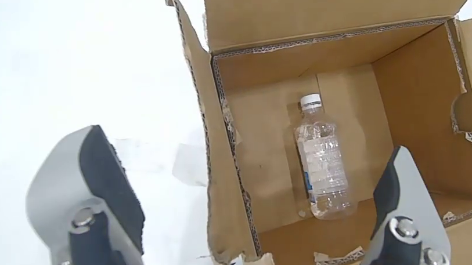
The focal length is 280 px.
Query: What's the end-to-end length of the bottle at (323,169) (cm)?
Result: 18.2
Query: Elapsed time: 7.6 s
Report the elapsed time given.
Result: The elapsed time is 7.6 s.
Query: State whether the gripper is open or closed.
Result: The gripper is open.
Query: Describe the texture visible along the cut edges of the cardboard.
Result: The cut edges show a ridged, corrugated texture.
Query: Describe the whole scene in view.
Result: An open cardboard box sits on a white surface, with a clear plastic bottle with a white cap lying inside it. Two grey and black gripper fingers reach in from the lower part of the view, one on each side.
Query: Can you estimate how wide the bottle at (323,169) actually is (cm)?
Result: 6.1
